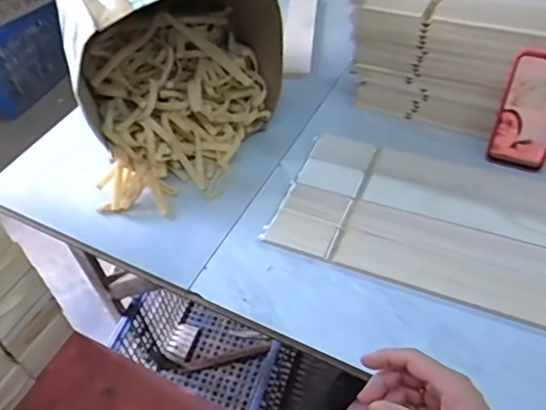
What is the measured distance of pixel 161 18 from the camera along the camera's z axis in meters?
0.784

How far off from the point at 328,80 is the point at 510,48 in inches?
11.59

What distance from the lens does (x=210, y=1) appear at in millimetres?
822

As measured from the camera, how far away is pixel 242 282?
66.6 centimetres

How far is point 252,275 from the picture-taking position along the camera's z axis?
671mm

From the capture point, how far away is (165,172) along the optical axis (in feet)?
2.514

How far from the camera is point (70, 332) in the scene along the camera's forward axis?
892 mm

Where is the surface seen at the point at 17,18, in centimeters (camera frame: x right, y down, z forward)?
(-93.0, -67.8, 187.5)

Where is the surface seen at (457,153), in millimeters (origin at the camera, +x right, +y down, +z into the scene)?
(275, -76, 786)

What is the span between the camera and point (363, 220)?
0.703 meters

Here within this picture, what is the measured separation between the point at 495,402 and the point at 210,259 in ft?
1.214

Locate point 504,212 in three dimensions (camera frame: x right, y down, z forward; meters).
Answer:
(0.309, 0.010, 0.700)

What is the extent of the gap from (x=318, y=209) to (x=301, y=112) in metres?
0.219

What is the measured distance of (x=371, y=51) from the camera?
0.794 m

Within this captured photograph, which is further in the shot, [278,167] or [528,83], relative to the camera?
[278,167]

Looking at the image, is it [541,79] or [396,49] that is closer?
[541,79]

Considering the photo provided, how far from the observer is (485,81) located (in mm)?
743

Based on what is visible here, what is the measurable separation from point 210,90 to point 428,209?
1.206 ft

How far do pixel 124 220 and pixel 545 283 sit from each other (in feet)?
1.817

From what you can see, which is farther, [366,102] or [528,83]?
[366,102]

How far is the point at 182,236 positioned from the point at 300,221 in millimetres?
165

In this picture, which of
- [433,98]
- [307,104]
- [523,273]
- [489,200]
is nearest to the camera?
[523,273]

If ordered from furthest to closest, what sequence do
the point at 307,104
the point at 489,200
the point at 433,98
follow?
the point at 307,104, the point at 433,98, the point at 489,200
